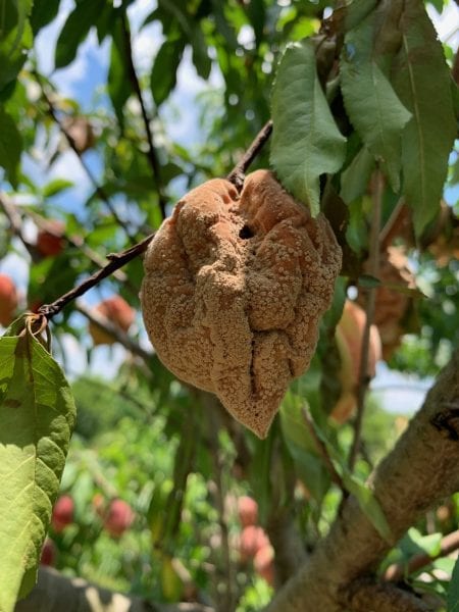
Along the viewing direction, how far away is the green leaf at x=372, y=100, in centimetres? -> 37.8cm
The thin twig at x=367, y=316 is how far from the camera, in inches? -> 20.4in
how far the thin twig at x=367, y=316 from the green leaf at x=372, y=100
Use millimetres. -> 159mm
